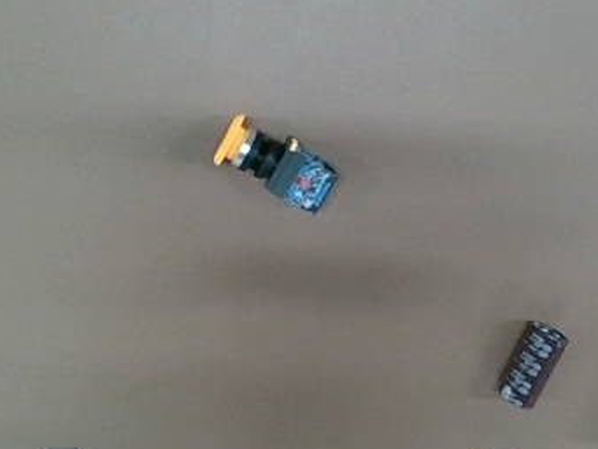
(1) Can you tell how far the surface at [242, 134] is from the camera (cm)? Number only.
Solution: 45.9
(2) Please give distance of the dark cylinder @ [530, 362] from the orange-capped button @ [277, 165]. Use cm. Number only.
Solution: 23.9
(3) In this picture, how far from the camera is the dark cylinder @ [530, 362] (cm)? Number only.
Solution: 50.0
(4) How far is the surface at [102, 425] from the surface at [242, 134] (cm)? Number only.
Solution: 26.4
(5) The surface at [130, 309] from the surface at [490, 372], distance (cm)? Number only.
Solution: 28.2
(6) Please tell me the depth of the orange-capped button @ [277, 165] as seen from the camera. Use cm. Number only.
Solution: 46.1
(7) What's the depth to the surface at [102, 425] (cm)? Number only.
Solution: 54.4
